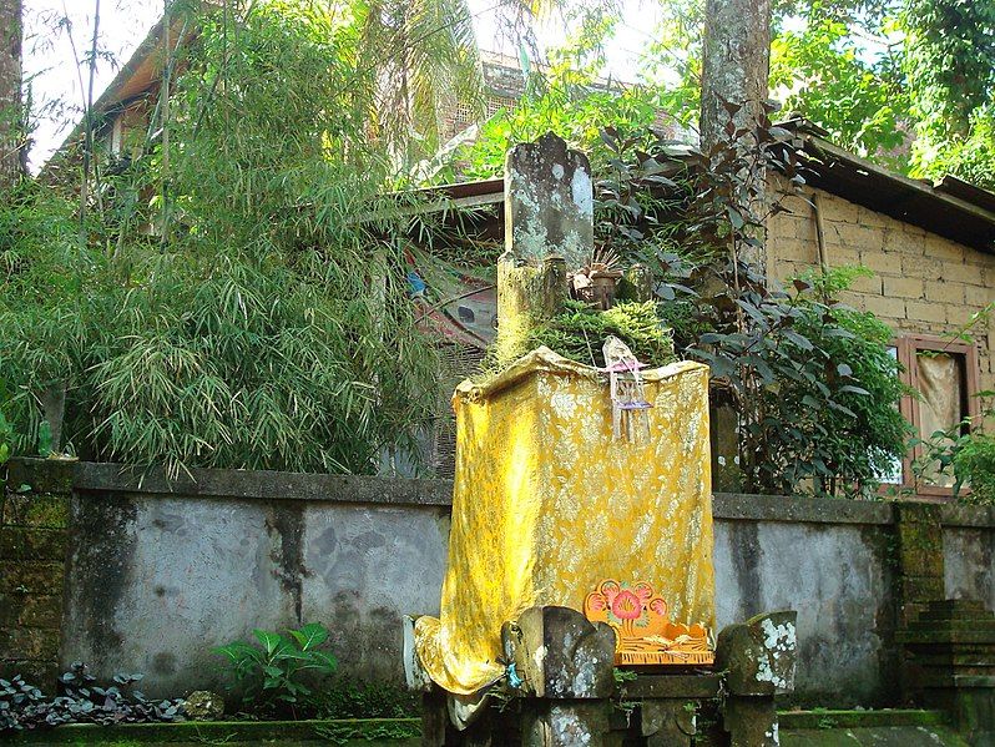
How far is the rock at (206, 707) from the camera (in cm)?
628.5
